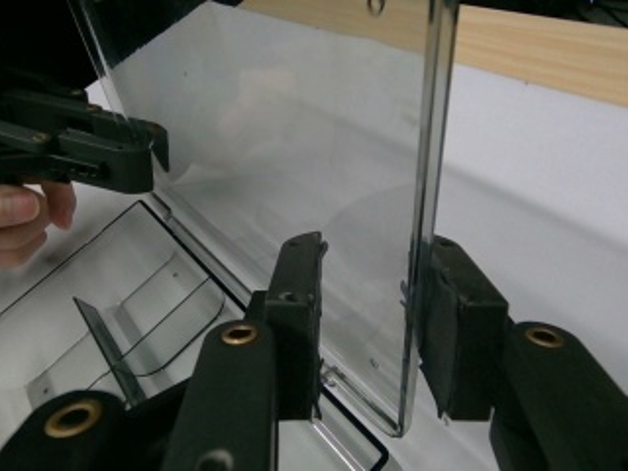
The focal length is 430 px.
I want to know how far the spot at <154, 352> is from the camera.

The camera is 22.0 centimetres from the spot at <154, 352>.

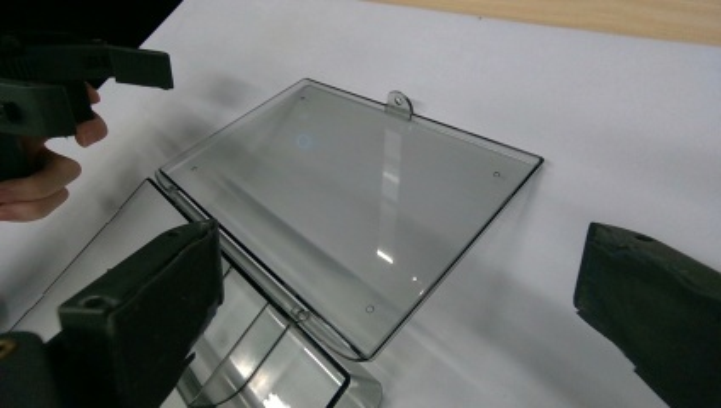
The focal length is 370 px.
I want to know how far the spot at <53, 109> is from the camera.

The camera is 16.4 centimetres from the spot at <53, 109>.

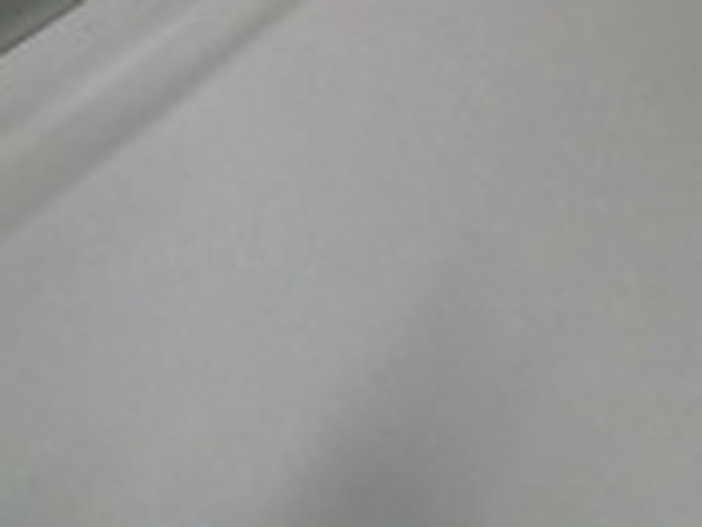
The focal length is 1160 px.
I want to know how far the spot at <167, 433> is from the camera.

The camera is 14.8 centimetres from the spot at <167, 433>.

